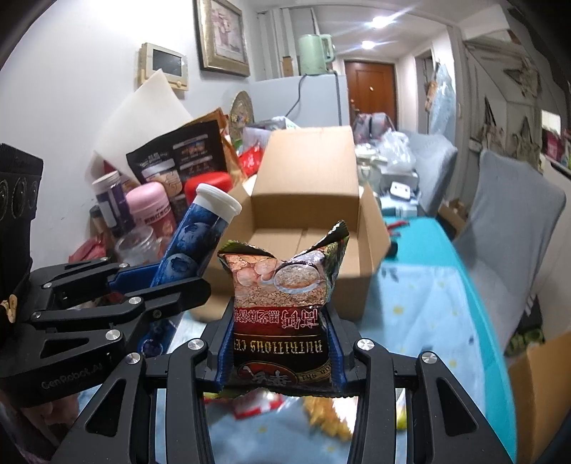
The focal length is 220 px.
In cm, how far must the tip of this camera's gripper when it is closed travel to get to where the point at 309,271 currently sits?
4.8

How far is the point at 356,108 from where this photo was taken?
10.303 ft

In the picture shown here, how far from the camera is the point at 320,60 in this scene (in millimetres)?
801

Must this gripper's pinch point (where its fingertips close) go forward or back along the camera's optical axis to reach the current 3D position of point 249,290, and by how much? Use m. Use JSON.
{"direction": "back", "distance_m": 0.039}

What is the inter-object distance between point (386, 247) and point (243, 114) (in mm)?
785

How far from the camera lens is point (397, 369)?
62 millimetres

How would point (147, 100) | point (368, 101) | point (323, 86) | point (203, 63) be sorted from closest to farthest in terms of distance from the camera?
1. point (147, 100)
2. point (203, 63)
3. point (323, 86)
4. point (368, 101)

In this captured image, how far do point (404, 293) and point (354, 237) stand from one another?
0.174 metres

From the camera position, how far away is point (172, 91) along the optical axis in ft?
1.698

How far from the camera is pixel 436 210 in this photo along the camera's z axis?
0.595 m

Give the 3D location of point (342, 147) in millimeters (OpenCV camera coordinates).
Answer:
(151, -236, 487)

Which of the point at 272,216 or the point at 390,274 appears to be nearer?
the point at 390,274

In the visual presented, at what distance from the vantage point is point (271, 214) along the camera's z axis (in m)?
0.485

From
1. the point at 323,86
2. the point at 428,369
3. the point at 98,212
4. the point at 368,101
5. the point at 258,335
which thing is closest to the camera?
the point at 428,369

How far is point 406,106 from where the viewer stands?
2.509 meters

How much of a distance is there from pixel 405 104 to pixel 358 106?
2.864 ft

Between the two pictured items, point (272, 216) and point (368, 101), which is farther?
point (368, 101)

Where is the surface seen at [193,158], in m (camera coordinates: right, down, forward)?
(-0.205, -0.201, 0.462)

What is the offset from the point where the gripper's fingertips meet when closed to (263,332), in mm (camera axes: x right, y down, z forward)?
(-8, 0, -44)

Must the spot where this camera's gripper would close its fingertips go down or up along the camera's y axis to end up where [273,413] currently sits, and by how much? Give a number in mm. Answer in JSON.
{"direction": "down", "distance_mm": 149}

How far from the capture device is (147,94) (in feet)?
1.406

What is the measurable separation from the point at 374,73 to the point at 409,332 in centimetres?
409.8

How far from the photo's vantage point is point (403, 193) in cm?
53.2

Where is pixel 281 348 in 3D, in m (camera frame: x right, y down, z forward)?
(0.001, 0.043, 0.082)

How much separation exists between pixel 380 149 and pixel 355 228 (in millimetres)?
378

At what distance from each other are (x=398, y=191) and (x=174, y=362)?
0.635m

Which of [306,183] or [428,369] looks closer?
[428,369]
